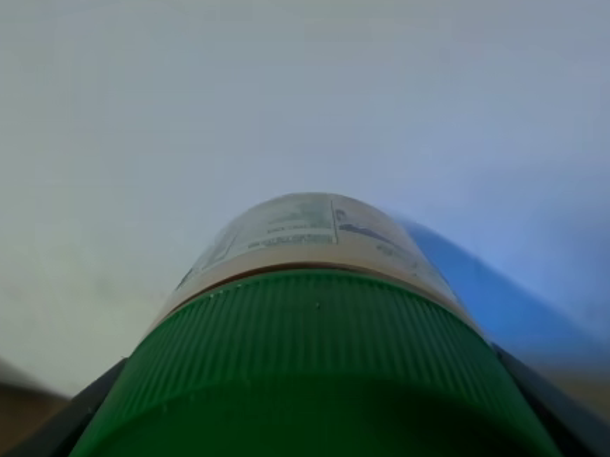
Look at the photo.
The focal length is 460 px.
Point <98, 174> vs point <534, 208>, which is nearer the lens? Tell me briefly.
Point <534, 208> is nearer.

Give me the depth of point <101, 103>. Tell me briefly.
The camera is 18.4 cm from point <101, 103>.

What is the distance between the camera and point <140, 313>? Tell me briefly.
The camera is 26.7 cm from point <140, 313>.

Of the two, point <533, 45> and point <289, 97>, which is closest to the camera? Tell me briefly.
Should be point <533, 45>.

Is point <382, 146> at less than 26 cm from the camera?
Yes.

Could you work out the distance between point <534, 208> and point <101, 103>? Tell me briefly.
Roughly 16.7 cm in a straight line.

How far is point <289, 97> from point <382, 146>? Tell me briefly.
Roughly 3.5 cm.

